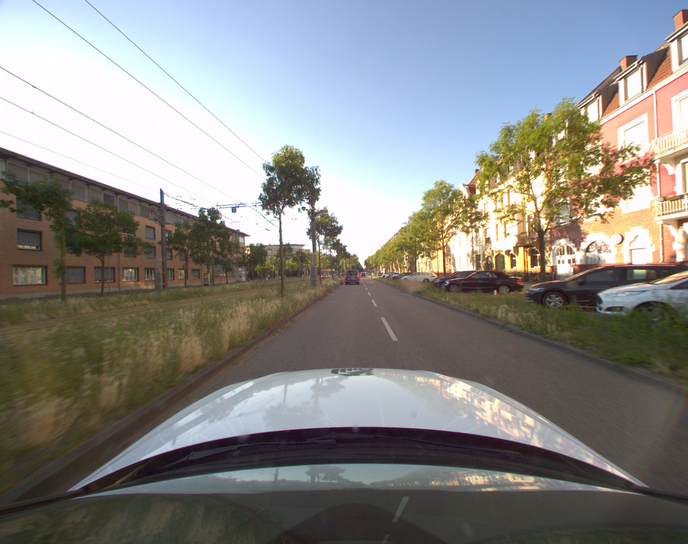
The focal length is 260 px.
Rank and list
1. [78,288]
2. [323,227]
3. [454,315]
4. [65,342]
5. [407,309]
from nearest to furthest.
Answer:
[65,342] < [454,315] < [407,309] < [323,227] < [78,288]

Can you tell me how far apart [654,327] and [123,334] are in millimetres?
9475

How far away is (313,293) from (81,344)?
10.2 m

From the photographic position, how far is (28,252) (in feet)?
85.0

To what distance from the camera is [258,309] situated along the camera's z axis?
7.24 metres

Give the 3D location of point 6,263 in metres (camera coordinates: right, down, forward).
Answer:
(-32.26, -0.65, 24.27)

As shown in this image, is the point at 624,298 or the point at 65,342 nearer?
the point at 65,342

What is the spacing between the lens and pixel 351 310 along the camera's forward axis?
10458 millimetres

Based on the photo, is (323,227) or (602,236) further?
(323,227)

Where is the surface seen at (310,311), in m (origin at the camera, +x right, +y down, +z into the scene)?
(-1.51, 1.62, 10.26)

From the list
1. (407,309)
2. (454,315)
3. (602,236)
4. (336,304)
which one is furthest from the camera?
(602,236)

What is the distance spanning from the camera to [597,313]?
19.1 feet

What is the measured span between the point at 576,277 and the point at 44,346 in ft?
42.1

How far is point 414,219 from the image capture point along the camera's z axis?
996 inches

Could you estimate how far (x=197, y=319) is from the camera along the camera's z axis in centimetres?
510

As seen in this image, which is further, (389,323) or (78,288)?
(78,288)

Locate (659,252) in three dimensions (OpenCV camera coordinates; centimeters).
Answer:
(1756, -100, 1455)

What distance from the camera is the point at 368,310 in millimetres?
10486

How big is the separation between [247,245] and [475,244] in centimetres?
5207

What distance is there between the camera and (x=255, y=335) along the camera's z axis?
5.68 meters

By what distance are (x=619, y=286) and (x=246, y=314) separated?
31.8 ft

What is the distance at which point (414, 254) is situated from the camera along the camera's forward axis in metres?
35.6

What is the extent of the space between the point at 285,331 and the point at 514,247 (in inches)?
1090
